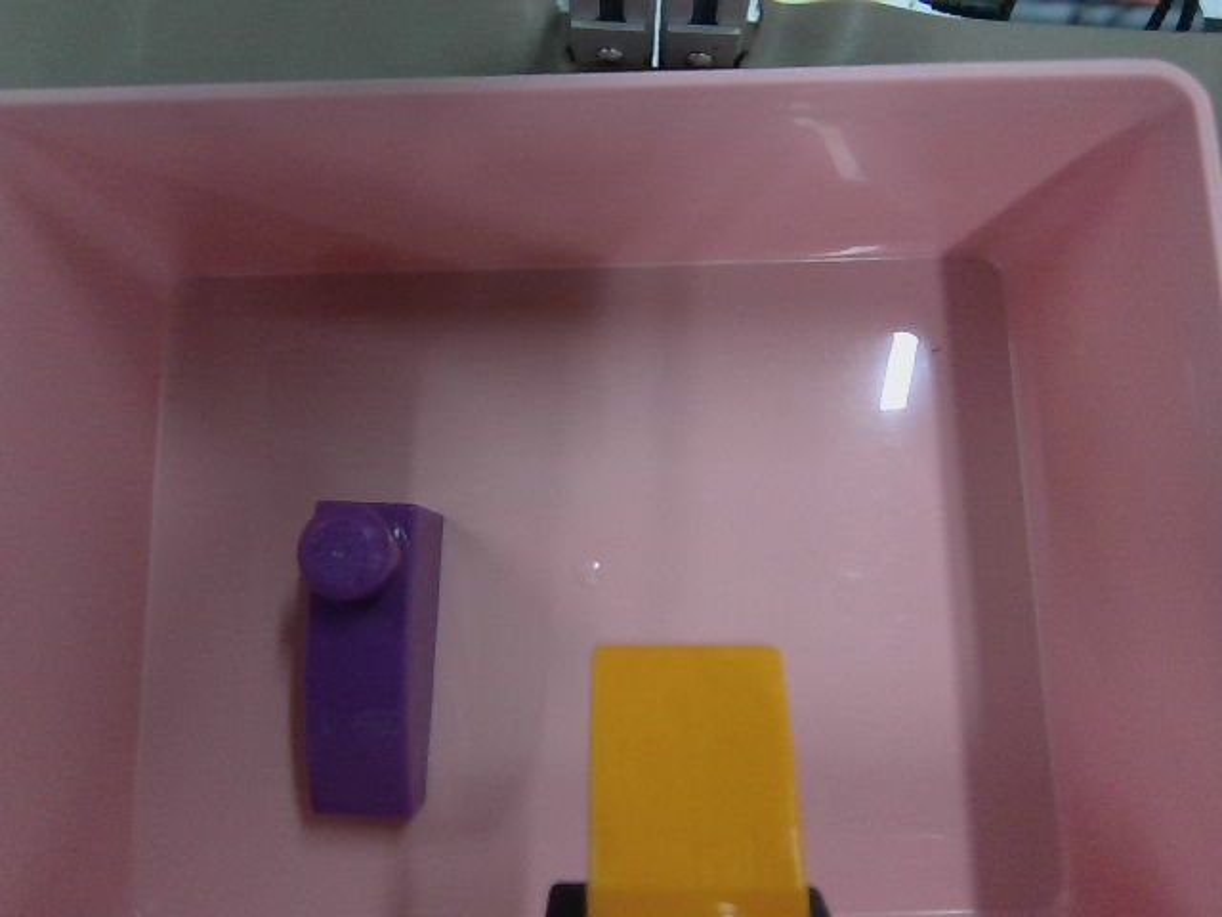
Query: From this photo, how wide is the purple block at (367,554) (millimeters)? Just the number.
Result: 39
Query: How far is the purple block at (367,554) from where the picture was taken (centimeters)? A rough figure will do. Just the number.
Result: 25
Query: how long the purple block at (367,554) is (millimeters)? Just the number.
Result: 94
